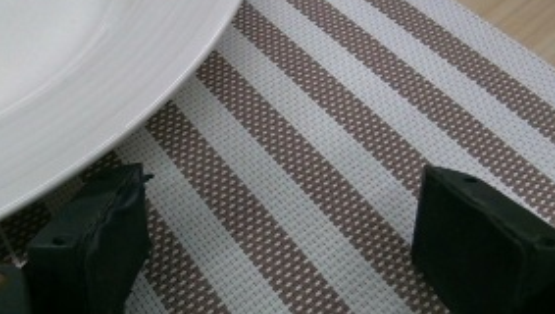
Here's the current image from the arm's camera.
Operator: how far behind pixel (165,256), depth-wise, is pixel (259,61)? Answer in m. No need to be exact.
Robot: 0.04 meters.
Operator: how far behind pixel (195,8), depth-wise, is pixel (440,148)? Answer in m. No need to be exact.
Robot: 0.02 meters.
Operator: how far behind pixel (134,116), depth-wise, is pixel (404,224)? Answer in m. No need to be exact.
Robot: 0.03 meters.
Operator: depth of pixel (40,130)
Answer in m. No need to be exact.
Robot: 0.08 meters.
Operator: Work out how far pixel (259,61) is from pixel (404,224). Answer in m. No need to be exact.
Robot: 0.07 meters.
Operator: What is the direct line distance between pixel (440,148) and pixel (134,116)? Answer in m. No need to be exact.
Robot: 0.09 meters.
Operator: Give me the direct distance from pixel (195,8) to pixel (165,256). Answer in m. No need to be exact.
Robot: 0.06 meters.
